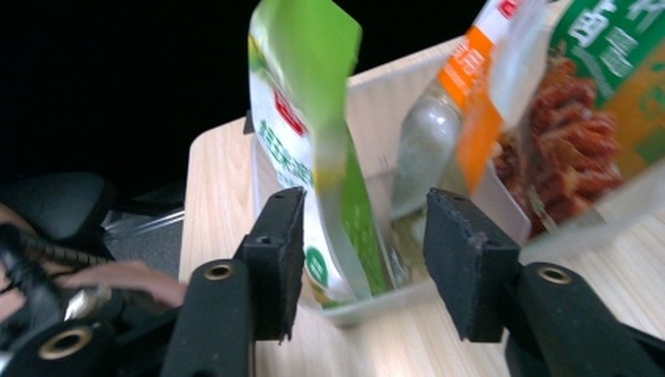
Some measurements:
nearer to lens (the surface at x=126, y=222 / the green pouch picturing reddish food at x=596, y=101): green pouch picturing reddish food at x=596, y=101
Distance (the tray at x=377, y=307, the green pouch picturing reddish food at x=596, y=101) (millimeters): 168
nearest pick (the tray at x=377, y=307, the surface at x=237, y=239): tray at x=377, y=307
the surface at x=383, y=214 depth (from camera) (millimeters): 292
the surface at x=188, y=270 range from camera (millimeters): 312
the surface at x=262, y=346 distance to camera (millimeters): 253
distance the surface at x=538, y=60 to the surface at x=237, y=239 (millimeters): 293
